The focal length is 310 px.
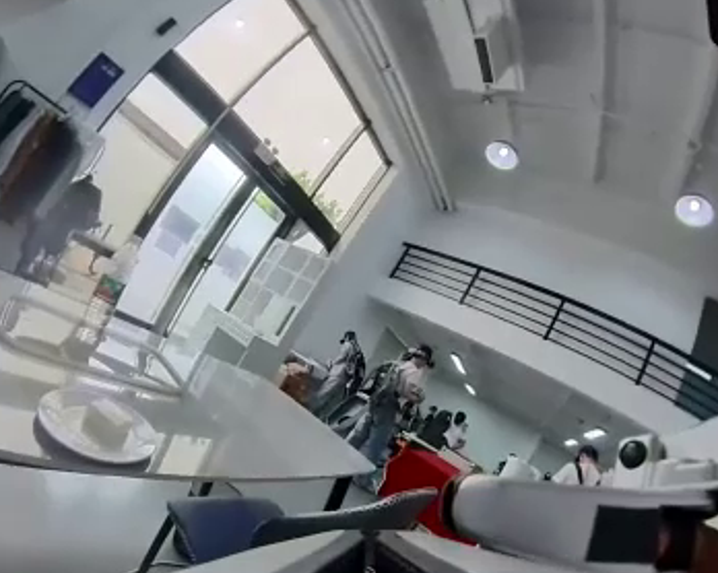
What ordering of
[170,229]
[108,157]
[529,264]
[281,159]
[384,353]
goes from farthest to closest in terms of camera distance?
[384,353]
[529,264]
[281,159]
[170,229]
[108,157]

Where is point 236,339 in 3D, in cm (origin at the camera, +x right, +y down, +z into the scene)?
(-129.5, 51.2, 313.0)

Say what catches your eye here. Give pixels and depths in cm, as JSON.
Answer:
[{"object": "plate", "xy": [95, 429], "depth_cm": 27.6}]

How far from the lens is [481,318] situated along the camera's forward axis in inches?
187.09

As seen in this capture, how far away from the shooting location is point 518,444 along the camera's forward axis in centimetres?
593.3

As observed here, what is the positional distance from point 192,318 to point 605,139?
6518mm

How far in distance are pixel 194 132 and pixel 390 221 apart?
11.543 feet

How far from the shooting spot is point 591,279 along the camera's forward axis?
4.425 metres

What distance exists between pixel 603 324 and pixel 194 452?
5.353 meters

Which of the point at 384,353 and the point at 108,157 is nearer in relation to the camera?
the point at 108,157

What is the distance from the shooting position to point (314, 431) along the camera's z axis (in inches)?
33.43

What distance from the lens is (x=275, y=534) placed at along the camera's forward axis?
0.379 metres

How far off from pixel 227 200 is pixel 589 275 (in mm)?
5405

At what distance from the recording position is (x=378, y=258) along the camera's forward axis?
5.869 metres

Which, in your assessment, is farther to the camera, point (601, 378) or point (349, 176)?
point (349, 176)

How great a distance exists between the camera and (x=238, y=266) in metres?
4.143

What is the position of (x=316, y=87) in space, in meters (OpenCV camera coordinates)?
(-0.597, -2.902, 4.378)

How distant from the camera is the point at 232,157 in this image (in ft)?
12.413
